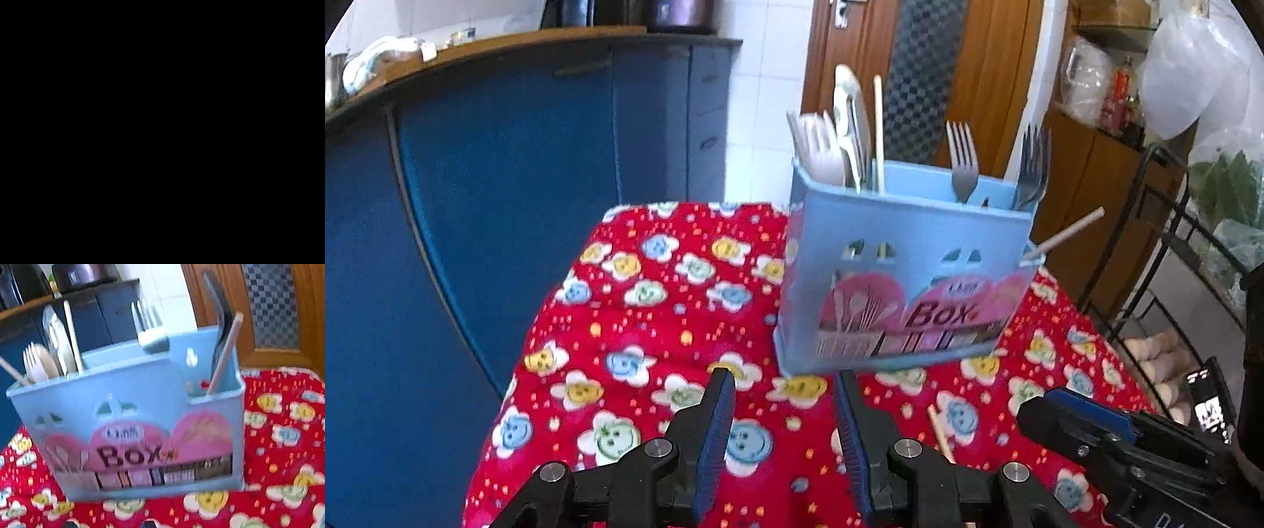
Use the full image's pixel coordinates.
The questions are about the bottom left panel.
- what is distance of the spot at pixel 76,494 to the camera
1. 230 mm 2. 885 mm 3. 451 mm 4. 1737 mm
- 1
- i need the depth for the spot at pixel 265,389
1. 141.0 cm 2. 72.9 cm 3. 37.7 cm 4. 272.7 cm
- 3
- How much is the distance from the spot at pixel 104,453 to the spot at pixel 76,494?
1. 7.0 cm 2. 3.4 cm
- 1
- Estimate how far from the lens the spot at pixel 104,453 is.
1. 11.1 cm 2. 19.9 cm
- 2
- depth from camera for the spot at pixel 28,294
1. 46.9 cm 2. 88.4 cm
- 2
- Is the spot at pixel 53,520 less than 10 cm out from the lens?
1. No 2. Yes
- 1
